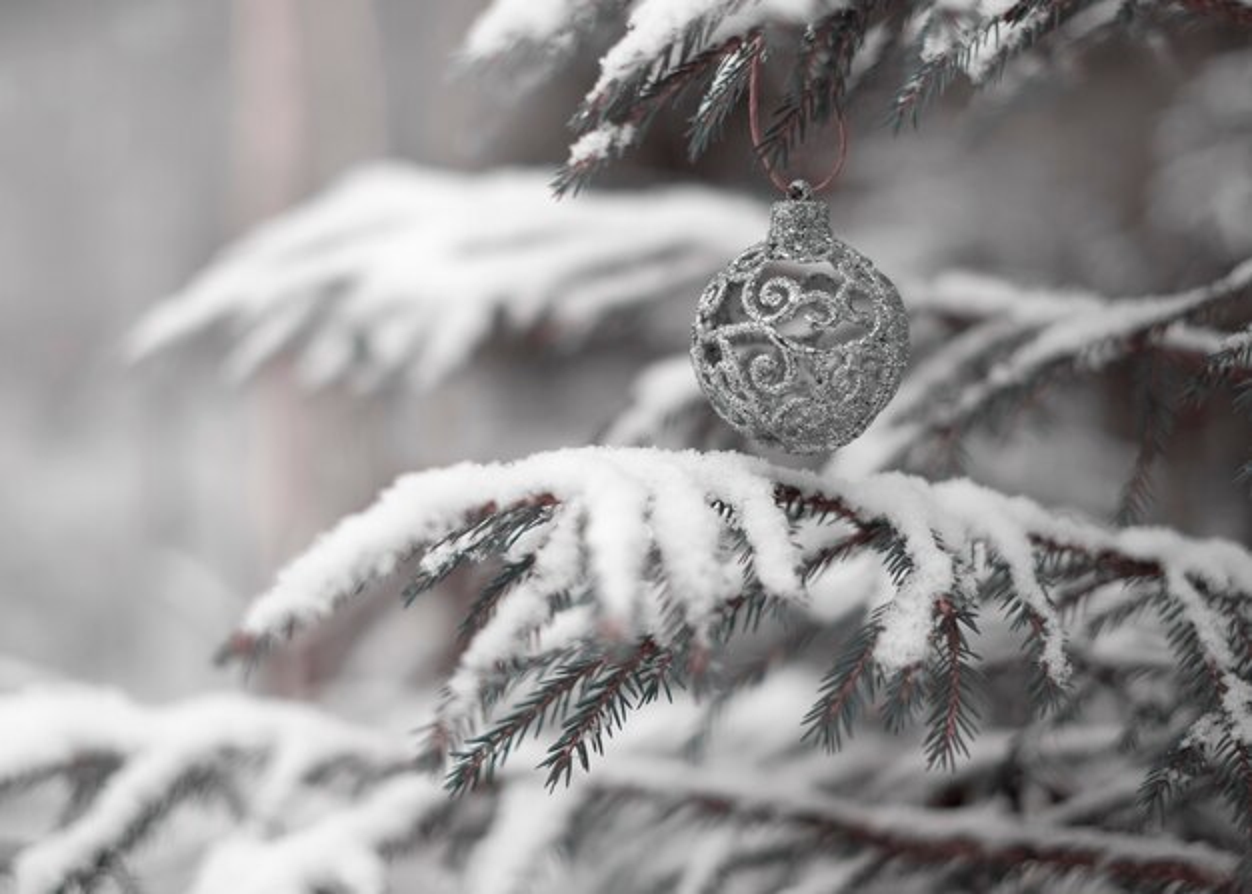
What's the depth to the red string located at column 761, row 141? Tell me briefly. Around 48.0 cm.
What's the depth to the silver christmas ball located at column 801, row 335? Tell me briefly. Around 49.7 cm.
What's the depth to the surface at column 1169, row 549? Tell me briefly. Around 50.3 cm.
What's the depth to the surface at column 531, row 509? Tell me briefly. Around 45.2 cm.
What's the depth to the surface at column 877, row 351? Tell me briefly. Around 49.2 cm.
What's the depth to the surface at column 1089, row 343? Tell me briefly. Around 56.7 cm.
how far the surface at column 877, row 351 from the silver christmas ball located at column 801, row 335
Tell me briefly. Around 2.1 cm.
